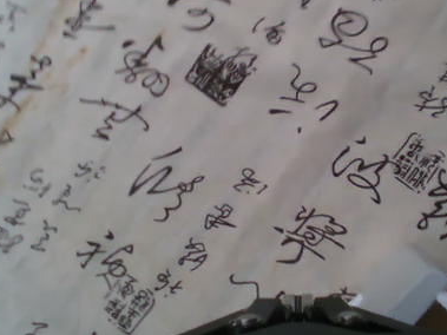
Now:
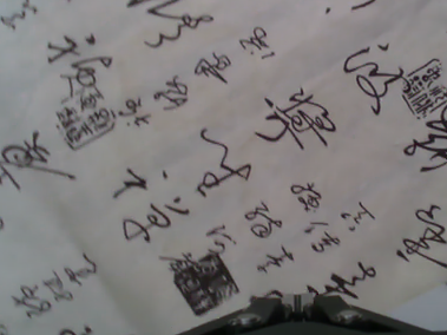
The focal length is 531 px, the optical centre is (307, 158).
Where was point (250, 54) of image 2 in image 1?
[247, 194]
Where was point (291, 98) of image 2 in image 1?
[297, 218]
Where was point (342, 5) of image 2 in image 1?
[310, 120]
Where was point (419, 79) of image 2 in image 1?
[405, 157]
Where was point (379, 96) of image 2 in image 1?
[374, 185]
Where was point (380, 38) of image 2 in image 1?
[355, 134]
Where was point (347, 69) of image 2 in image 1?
[336, 172]
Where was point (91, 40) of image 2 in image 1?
[111, 235]
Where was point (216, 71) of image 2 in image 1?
[223, 220]
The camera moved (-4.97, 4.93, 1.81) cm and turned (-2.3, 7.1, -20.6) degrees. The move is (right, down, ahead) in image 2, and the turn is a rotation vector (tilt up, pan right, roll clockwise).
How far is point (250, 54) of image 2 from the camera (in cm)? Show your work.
Same point in image 1: (247, 194)
Lens distortion: small
With the camera's turn undone = (247, 194) rotated by (2.3, -7.1, 20.6) degrees = (175, 138)
Disparity in y = 138 - 54 = 84 px
Pixels from centre = 138 - 158 = -20 px
Depth = (focal length * move down - pixels from centre * move ahead) / disparity = (531 * 4.93 - (-20) * 1.81) / 84 = (2617.83 - (-36.2)) / 84 = 2654.03 / 84 = 31.6 cm
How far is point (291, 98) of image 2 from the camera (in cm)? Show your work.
Same point in image 1: (297, 218)
Lens distortion: small
With the camera's turn undone = (297, 218) rotated by (2.3, -7.1, 20.6) degrees = (215, 178)
Disparity in y = 178 - 98 = 80 px
Pixels from centre = 178 - 158 = 20 px
Depth = (focal length * move down - pixels from centre * move ahead) / disparity = (531 * 4.93 - 20 * 1.81) / 80 = (2617.83 - 36.2) / 80 = 2581.63 / 80 = 32.3 cm
